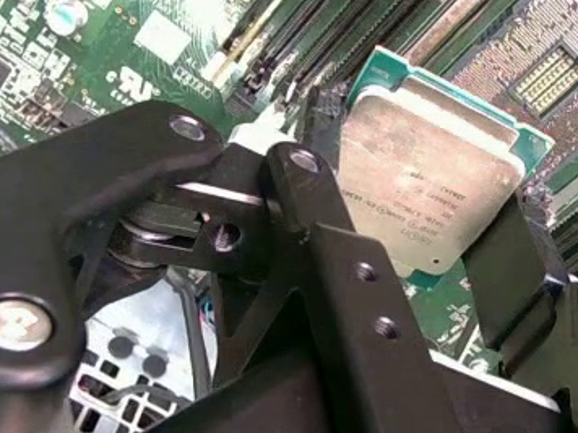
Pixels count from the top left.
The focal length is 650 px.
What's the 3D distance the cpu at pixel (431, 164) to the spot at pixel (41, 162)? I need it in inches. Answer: Around 3.3 inches, point to point.
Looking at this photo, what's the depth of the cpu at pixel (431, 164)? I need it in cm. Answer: 14.2 centimetres or so.
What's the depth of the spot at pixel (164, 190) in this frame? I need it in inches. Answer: Depth: 4.1 inches.
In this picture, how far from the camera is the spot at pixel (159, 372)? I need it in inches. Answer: 11.3 inches from the camera.
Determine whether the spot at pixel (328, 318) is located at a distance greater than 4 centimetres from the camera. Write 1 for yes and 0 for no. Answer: 1
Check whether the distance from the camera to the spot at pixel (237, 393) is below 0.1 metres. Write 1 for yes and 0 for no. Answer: 1
